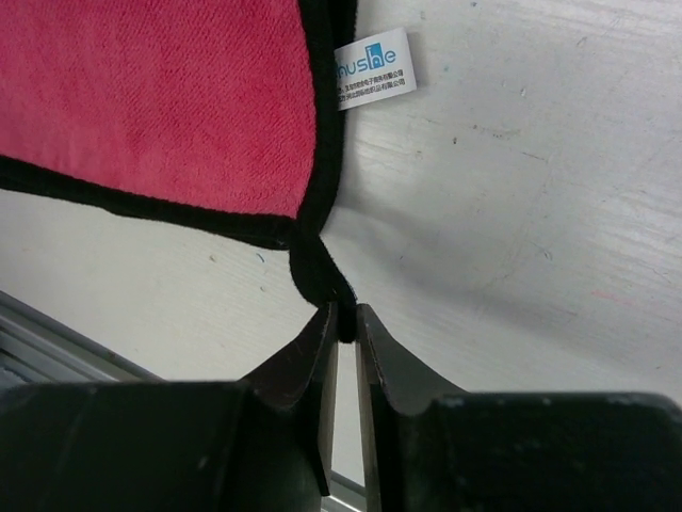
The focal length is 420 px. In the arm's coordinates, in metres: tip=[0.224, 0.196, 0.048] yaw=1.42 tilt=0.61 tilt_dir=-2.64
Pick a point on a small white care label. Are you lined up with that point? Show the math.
Small white care label: pixel (375, 69)
Spot straight below the gripper: (382, 270)
Offset right in the picture ≈ -0.003 m
Offset up in the picture ≈ 0.080 m
Picture right, in the arm's axes = (cos(yaw), sin(yaw)) = (cos(1.42), sin(1.42)) = (0.150, 0.989)
Picture up, in the arm's axes = (-sin(yaw), cos(yaw)) = (-0.989, 0.150)
Move = offset right × picture right + offset up × picture up = -0.003 × (0.150, 0.989) + 0.080 × (-0.989, 0.150) = (-0.080, 0.009) m
Target = tip + move = (0.224, 0.196) + (-0.080, 0.009) = (0.144, 0.205) m
Length of the move = √((-0.080)² + 0.009²) = 0.081 m
Lined up (within 0.02 m)? 0.081 ≥ 0.02, so no
